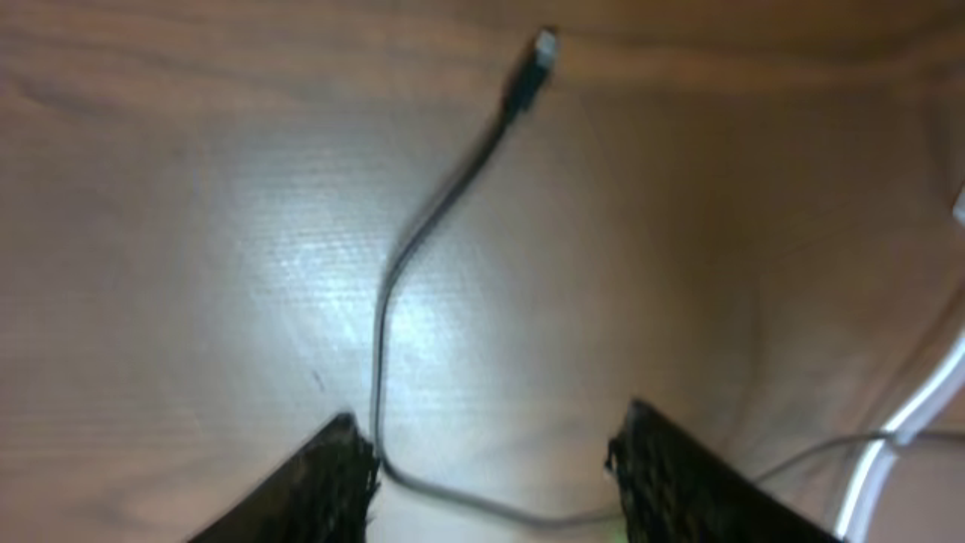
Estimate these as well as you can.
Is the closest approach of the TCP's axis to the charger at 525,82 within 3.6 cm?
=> no
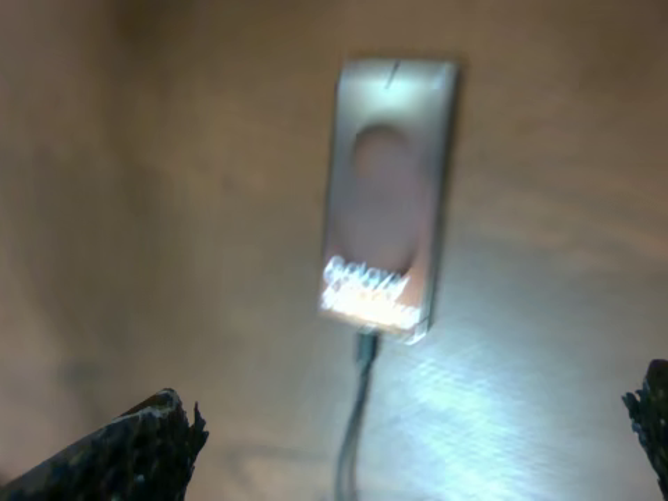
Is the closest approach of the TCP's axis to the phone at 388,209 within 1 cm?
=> no
